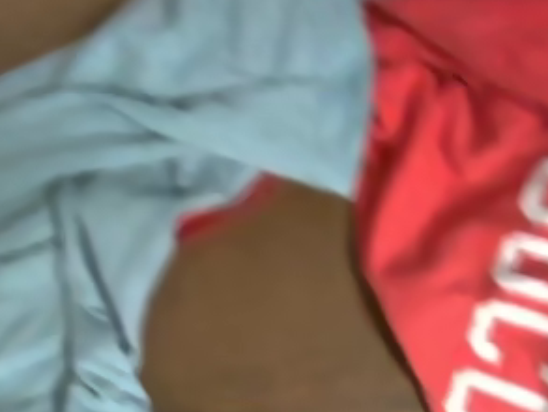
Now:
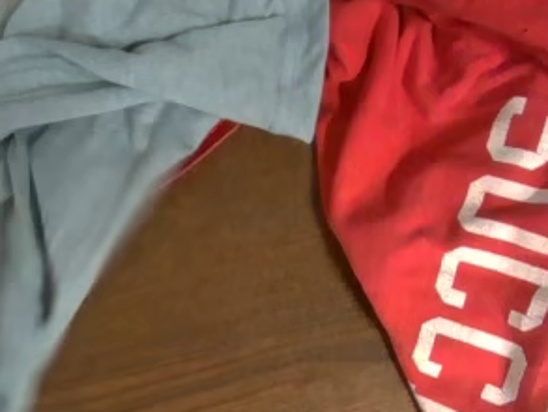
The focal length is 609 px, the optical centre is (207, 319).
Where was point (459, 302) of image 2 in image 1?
[492, 356]
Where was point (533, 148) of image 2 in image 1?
out of view
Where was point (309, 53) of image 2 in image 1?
[349, 112]
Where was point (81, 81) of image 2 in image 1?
[130, 131]
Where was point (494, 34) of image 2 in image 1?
[530, 101]
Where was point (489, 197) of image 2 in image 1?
[523, 255]
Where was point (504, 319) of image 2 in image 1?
[536, 374]
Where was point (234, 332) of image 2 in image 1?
[269, 376]
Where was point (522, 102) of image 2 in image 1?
out of view
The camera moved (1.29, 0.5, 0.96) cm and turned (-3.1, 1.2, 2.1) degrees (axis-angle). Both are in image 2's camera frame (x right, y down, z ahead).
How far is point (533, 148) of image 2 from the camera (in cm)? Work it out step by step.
In image 1: out of view, so can't triangulate
Estimated depth ≈ 26.8 cm
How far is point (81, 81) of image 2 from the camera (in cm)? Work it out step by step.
In image 1: (130, 131)
Lens distortion: small
Corrected for the turn = (130, 131) rotated by (3.1, -1.2, -2.1) degrees = (108, 97)
Parallax in x = 108 - 81 = 27 px
Pixels from centre = 108 - 207 = -99 px
Depth = (focal length · move right - pixels from centre · move ahead) / parallax = (609 · 1.29 - (-99) · 0.96) / 27 = (785.61 - (-95.04)) / 27 = 880.65 / 27 = 32.6 cm
